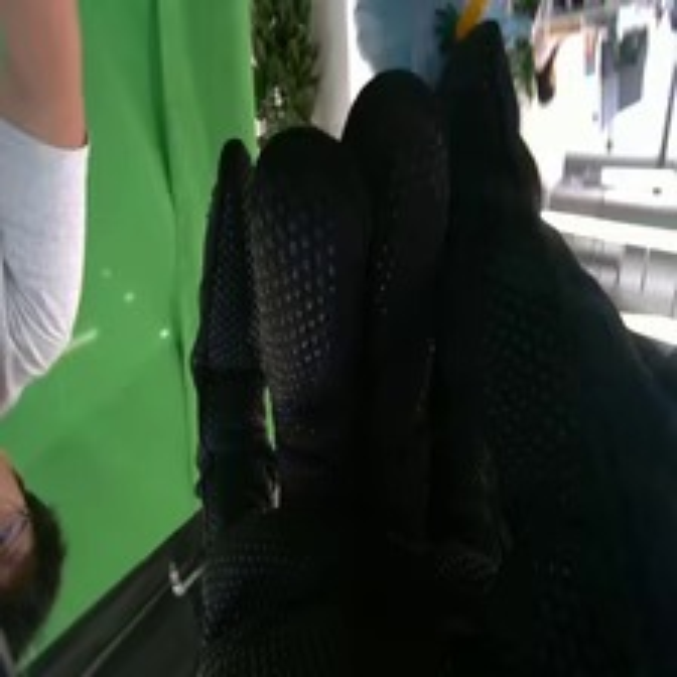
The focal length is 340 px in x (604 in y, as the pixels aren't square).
What is the Euclidean distance between the surface at <143, 533> and the surface at <170, 34>? 37.2 inches
What depth would a depth sensor at the camera report for the surface at <128, 599>? 80.2 inches
Find the distance between the surface at <161, 264> and the camera. 43.7 inches
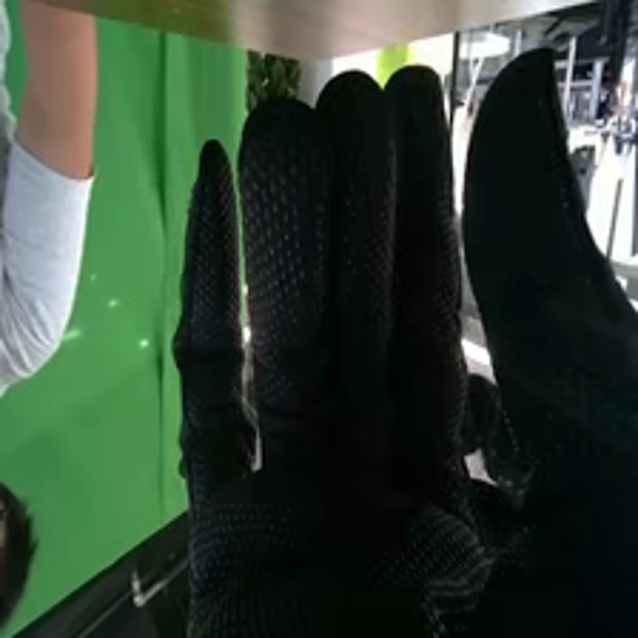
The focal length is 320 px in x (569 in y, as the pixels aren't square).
What is the Euclidean distance between the surface at <109, 98> and the surface at <32, 337>? 23.4 inches
What depth would a depth sensor at the camera report for the surface at <169, 92>? 42.3 inches
Find the distance between the surface at <226, 112> and the camera. 48.4 inches
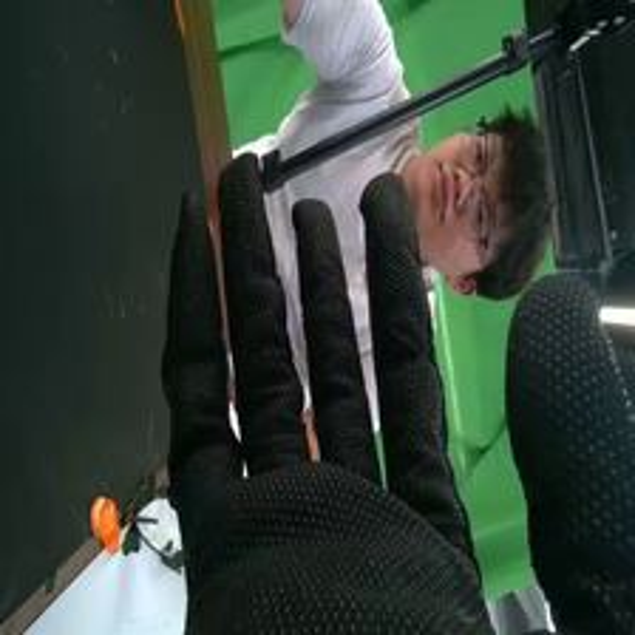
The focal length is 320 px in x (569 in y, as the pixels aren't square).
What is the Euclidean distance between the surface at <103, 443> and the surface at <378, 117>? 17.0 inches
What depth would a depth sensor at the camera report for the surface at <273, 60>? 50.0 inches
Find the distance between the surface at <180, 194> and the camera. 12.3 inches
